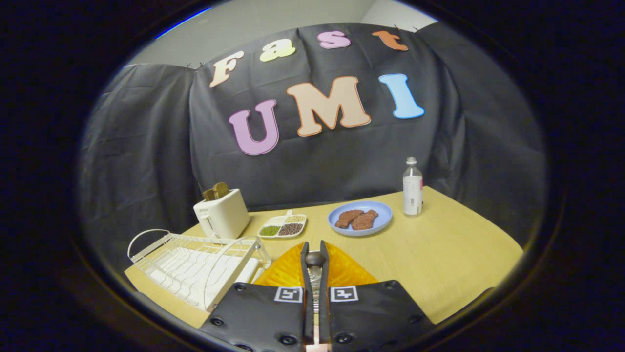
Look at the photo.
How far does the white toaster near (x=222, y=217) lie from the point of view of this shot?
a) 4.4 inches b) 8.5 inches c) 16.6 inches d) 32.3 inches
c) 16.6 inches
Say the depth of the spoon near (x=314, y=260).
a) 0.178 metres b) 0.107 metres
b) 0.107 metres
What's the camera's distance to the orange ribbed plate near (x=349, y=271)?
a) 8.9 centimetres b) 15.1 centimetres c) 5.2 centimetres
a) 8.9 centimetres
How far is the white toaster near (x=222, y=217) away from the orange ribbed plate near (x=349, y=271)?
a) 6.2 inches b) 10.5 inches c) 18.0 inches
c) 18.0 inches
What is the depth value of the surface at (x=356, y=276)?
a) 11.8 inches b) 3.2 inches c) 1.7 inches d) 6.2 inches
b) 3.2 inches
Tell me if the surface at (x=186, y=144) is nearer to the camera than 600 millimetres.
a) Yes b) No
b) No
